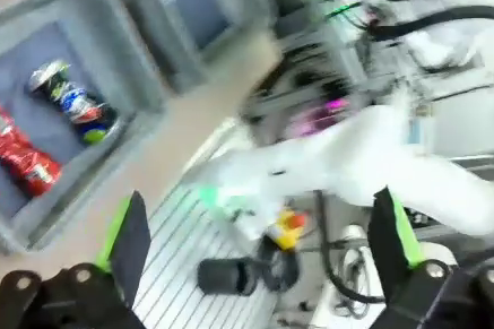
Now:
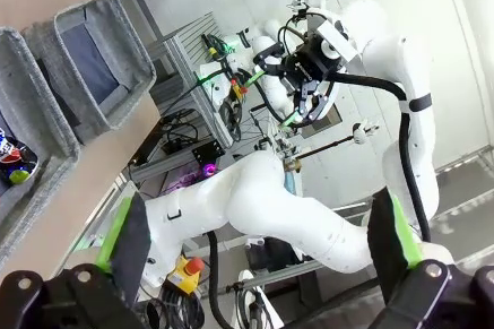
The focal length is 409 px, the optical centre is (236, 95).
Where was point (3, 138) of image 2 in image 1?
[77, 96]
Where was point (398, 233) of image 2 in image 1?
on the gripper
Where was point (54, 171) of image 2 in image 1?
[138, 129]
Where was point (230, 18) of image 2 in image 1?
out of view
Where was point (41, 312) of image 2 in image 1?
on the gripper
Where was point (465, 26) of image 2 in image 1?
out of view
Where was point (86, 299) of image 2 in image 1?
on the gripper
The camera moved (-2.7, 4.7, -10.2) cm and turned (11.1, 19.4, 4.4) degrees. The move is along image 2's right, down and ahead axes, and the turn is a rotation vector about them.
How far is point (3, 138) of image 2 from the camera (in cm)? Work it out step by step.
Match in image 1: (77, 96)
Lens distortion: too large to triangulate
Depth by eye ~ 46.1 cm
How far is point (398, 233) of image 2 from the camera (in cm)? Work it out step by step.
Match in image 1: it moves with the camera, so can't triangulate
Depth by eye ~ 11.2 cm
